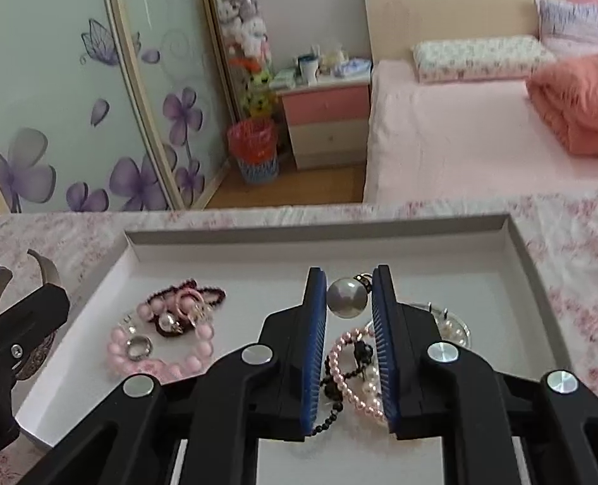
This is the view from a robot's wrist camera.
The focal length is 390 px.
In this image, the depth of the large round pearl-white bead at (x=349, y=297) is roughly 122 millimeters.
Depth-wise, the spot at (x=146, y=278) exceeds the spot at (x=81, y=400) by 100 millimeters.
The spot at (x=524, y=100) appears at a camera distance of 1212 millimeters.
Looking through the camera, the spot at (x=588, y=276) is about 222 millimeters away.
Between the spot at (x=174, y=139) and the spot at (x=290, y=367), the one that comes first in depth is the spot at (x=290, y=367).
